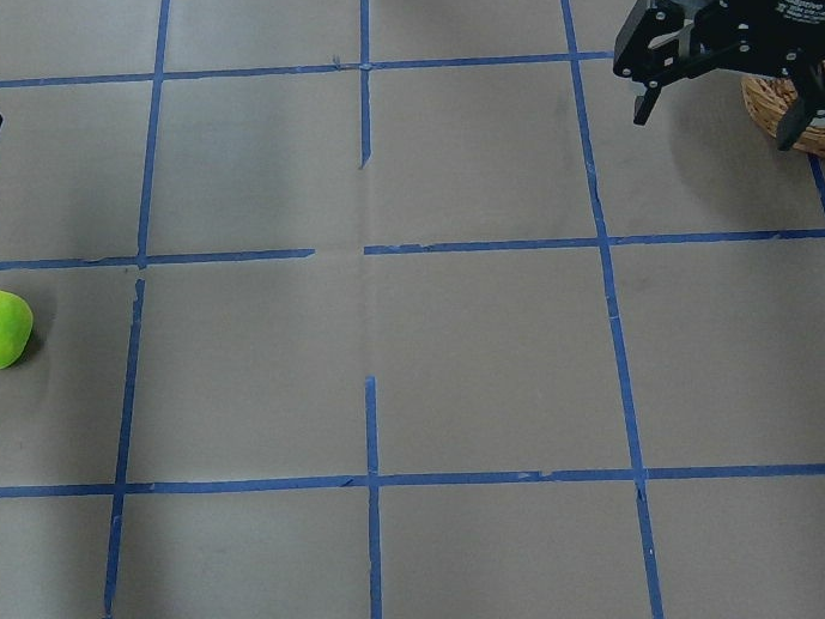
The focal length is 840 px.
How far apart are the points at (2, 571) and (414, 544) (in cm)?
37.9
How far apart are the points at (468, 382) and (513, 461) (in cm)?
8.6
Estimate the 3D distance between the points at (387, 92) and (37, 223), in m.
0.417
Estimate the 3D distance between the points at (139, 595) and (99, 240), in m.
0.368
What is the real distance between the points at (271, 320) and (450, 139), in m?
0.288
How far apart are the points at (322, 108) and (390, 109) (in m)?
0.078
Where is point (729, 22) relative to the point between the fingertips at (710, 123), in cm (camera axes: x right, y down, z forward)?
-2.9, -4.1, -9.1
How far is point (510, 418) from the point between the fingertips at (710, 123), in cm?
35.7
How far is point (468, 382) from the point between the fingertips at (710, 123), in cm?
36.2
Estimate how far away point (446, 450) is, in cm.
79.4
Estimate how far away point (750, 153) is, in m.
0.907
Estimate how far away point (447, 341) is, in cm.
83.6
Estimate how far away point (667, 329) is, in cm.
83.2
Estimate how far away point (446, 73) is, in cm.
97.4
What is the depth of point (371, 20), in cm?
100.5
